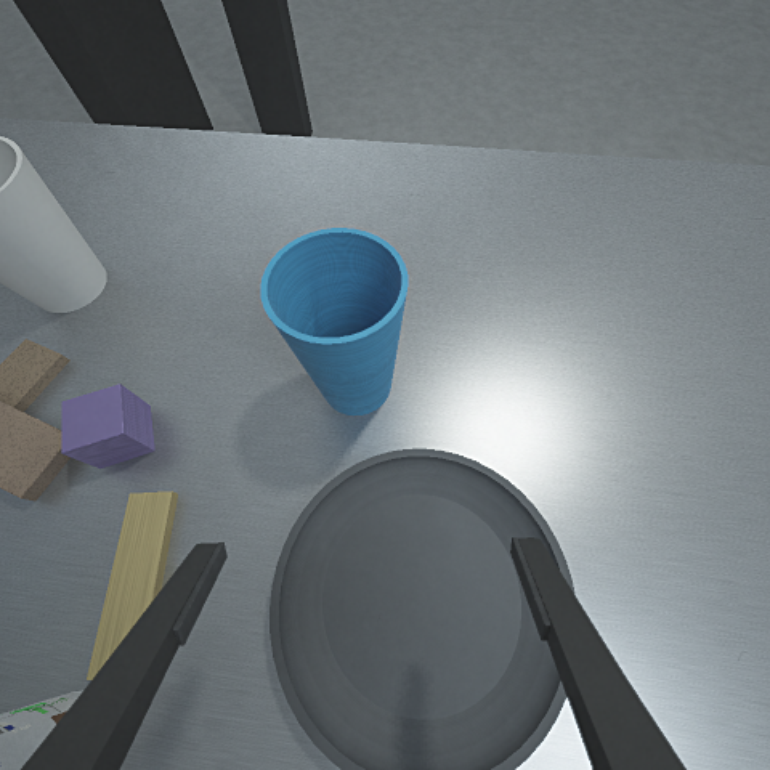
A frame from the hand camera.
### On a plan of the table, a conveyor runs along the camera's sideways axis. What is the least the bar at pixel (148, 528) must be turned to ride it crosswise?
2°

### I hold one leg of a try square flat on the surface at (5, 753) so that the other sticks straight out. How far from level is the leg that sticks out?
0°

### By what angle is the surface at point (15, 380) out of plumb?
90°

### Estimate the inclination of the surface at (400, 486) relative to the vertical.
67°

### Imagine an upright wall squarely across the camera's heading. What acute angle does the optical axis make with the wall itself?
27°

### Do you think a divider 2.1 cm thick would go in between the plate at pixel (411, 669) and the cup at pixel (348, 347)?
yes

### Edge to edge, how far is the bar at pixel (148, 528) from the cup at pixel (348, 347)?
10.6 cm

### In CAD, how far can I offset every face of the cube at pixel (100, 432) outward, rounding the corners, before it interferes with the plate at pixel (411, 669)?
11.1 cm

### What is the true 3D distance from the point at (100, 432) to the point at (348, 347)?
16.6 cm

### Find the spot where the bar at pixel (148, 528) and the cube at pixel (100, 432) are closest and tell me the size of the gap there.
2.6 cm

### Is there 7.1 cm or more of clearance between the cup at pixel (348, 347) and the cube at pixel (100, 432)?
yes

